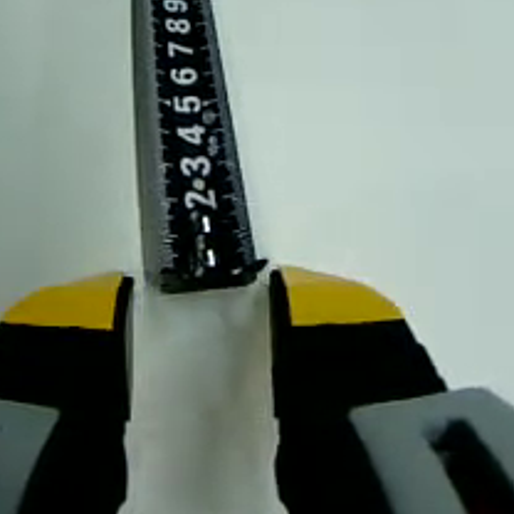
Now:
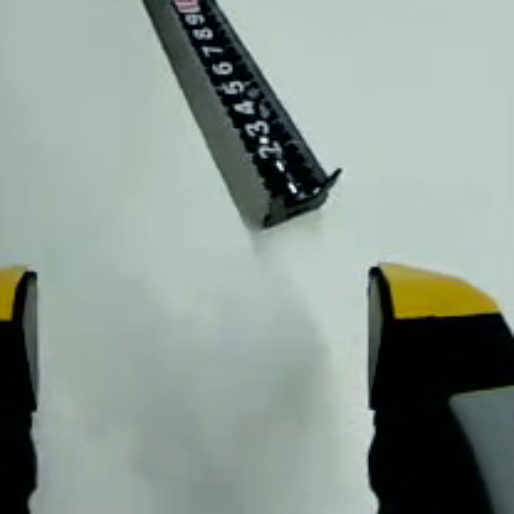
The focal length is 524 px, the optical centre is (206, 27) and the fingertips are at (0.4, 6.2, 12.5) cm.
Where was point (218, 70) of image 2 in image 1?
[178, 77]
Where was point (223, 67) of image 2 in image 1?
[185, 75]
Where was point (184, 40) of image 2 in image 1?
[149, 30]
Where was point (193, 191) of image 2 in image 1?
[119, 200]
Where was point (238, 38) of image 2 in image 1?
[217, 40]
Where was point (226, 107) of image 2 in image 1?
[165, 130]
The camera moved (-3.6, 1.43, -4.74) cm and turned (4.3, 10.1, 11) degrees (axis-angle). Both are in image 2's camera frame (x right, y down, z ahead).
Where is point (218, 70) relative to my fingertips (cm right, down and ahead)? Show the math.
Same point in image 1: (178, 77)
Lens distortion: small
Without the rotation = (178, 77) rotated by (-4.3, -10.1, -11) degrees = (98, 132)
Shift in x = 98 - 218 = -120 px
Pixels from centre = 98 - 206 = -108 px
Depth = (focal length × move right - pixels from centre × move ahead) / shift = (524 × (-3.6) - (-108) × (-4.74)) / (-120) = (-1886.4 - 511.92) / (-120) = -2398.32 / (-120) = 20.0 cm
Right of the camera = (x - centre x) × depth / focal length = (218 - 206) × 20.0 / 524 = 0.5 cm
Down from the camera = (y - centre y) × depth / focal length = (70 - 27) × 20.0 / 524 = 1.6 cm
From the fingertips = (right, down, depth) - fingertips = (0.5, 1.6, 20.0) - (0.4, 6.2, 12.5) = (0.1, -4.6, 7.5) cm
If I closed now, would that point be between the fingertips? no
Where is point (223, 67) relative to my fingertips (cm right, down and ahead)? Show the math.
Same point in image 1: (185, 75)
Lens distortion: small
Without the rotation = (185, 75) rotated by (-4.3, -10.1, -11) degrees = (105, 129)
Shift in x = 105 - 223 = -118 px
Pixels from centre = 105 - 206 = -101 px
Depth = (focal length × move right - pixels from centre × move ahead) / shift = (524 × (-3.6) - (-101) × (-4.74)) / (-118) = (-1886.4 - 478.74) / (-118) = -2365.14 / (-118) = 20.0 cm
Right of the camera = (x - centre x) × depth / focal length = (223 - 206) × 20.0 / 524 = 0.6 cm
Down from the camera = (y - centre y) × depth / focal length = (67 - 27) × 20.0 / 524 = 1.5 cm
From the fingertips = (right, down, depth) - fingertips = (0.6, 1.5, 20.0) - (0.4, 6.2, 12.5) = (0.2, -4.7, 7.5) cm
If I closed now, would that point be between the fingertips? no
